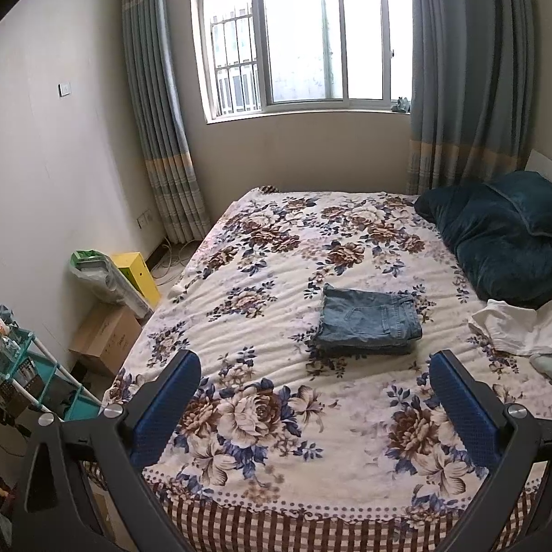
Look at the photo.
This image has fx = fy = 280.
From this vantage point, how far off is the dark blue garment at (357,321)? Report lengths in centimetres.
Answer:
90.7 centimetres
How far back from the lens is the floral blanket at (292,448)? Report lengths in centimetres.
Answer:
64.2 centimetres
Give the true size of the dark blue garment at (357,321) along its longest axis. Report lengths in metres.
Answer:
0.327 metres
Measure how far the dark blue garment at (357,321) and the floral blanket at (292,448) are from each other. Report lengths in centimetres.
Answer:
45.8 centimetres
